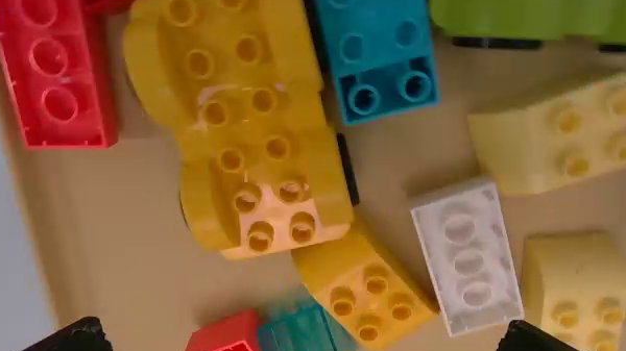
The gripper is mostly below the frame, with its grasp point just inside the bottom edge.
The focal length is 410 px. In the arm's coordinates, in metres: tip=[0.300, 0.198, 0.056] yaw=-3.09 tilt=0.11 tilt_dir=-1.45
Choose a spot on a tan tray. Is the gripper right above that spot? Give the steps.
Tan tray: at (121, 260)
Spot straight below the gripper: (303, 236)
Gap right in the image ≈ -0.081 m
Gap up in the image ≈ -0.024 m
Image right, in the arm's axes = (cos(yaw), sin(yaw)) = (cos(-3.09), sin(-3.09)) = (-0.999, -0.052)
Image up, in the arm's axes = (-sin(yaw), cos(yaw)) = (0.052, -0.999)
Move = gap right × image right + gap up × image up = -0.081 × (-0.999, -0.052) + (-0.024) × (0.052, -0.999) = (0.080, 0.028) m
New position = tip + move = (0.300, 0.198) + (0.080, 0.028) = (0.380, 0.226) m
Length of the move = √(0.080² + 0.028²) = 0.085 m
Lined up (within 0.02 m)? 0.085 ≥ 0.02, so no
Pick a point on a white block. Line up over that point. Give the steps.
White block: at (457, 219)
Spot straight below the gripper: (303, 236)
Gap right in the image ≈ 0.059 m
Gap up in the image ≈ 0.003 m
Image right, in the arm's axes = (cos(yaw), sin(yaw)) = (cos(-3.09), sin(-3.09)) = (-0.999, -0.052)
Image up, in the arm's axes = (-sin(yaw), cos(yaw)) = (0.052, -0.999)
Move = gap right × image right + gap up × image up = 0.059 × (-0.999, -0.052) + 0.003 × (0.052, -0.999) = (-0.059, -0.006) m
New position = tip + move = (0.300, 0.198) + (-0.059, -0.006) = (0.241, 0.192) m
Length of the move = √((-0.059)² + (-0.006)²) = 0.059 m
Already lined up (within 0.02 m)? 0.059 ≥ 0.02, so no
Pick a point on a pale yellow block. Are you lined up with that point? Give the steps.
Pale yellow block: at (555, 138)
Spot straight below the gripper: (303, 236)
Gap right in the image ≈ 0.084 m
Gap up in the image ≈ 0.037 m
Image right, in the arm's axes = (cos(yaw), sin(yaw)) = (cos(-3.09), sin(-3.09)) = (-0.999, -0.052)
Image up, in the arm's axes = (-sin(yaw), cos(yaw)) = (0.052, -0.999)
Move = gap right × image right + gap up × image up = 0.084 × (-0.999, -0.052) + 0.037 × (0.052, -0.999) = (-0.082, -0.041) m
New position = tip + move = (0.300, 0.198) + (-0.082, -0.041) = (0.218, 0.157) m
Length of the move = √((-0.082)² + (-0.041)²) = 0.092 m
Lined up (within 0.02 m)? 0.092 ≥ 0.02, so no
